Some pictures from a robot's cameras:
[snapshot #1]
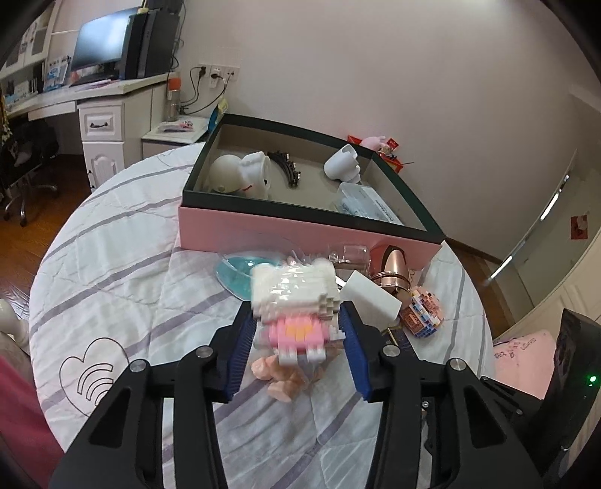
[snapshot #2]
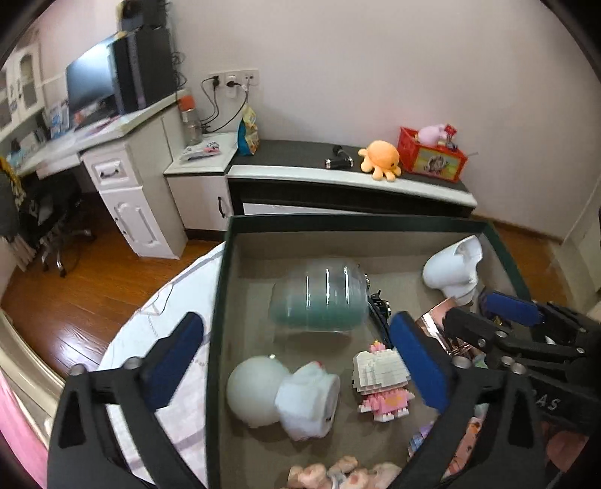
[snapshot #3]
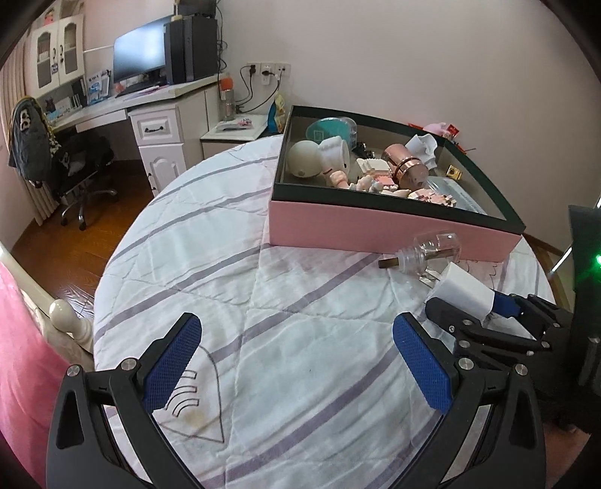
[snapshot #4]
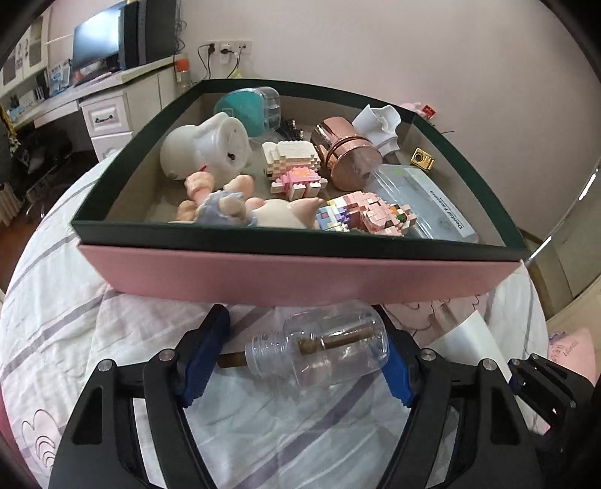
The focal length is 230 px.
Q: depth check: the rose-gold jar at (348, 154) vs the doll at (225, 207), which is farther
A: the rose-gold jar
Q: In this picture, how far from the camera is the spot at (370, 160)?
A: 16.3 centimeters
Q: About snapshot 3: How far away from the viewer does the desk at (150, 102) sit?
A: 72.4 centimeters
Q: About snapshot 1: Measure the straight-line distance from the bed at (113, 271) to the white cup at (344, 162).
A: 32.1 centimeters
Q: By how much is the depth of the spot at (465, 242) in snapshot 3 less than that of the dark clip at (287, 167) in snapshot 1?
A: 13.9 centimeters
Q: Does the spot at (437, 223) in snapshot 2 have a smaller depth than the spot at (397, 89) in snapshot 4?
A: yep
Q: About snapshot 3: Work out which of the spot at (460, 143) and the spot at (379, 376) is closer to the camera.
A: the spot at (379, 376)
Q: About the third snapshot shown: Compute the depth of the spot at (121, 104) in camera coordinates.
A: 70.6 centimeters
